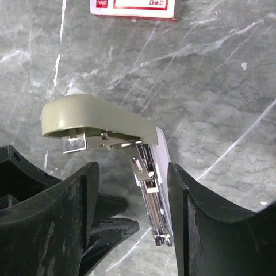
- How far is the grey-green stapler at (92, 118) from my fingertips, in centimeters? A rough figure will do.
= 5
